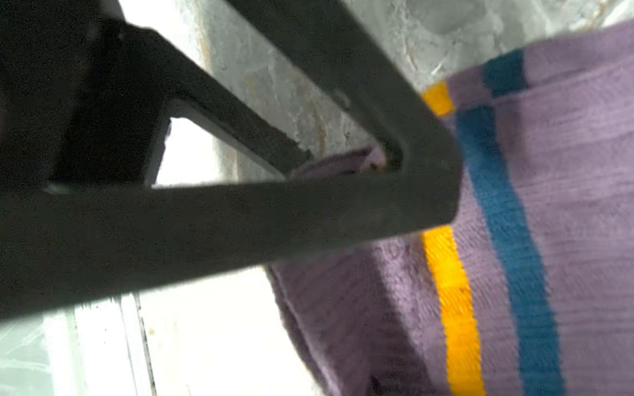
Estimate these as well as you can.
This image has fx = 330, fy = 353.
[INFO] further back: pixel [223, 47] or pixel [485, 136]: Pixel [223, 47]
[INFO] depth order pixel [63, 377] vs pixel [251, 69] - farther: Pixel [63, 377]
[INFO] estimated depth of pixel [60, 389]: 20.9 centimeters
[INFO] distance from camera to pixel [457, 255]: 8.2 centimeters
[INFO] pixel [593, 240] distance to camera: 6.6 centimeters
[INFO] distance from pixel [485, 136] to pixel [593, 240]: 3.2 centimeters
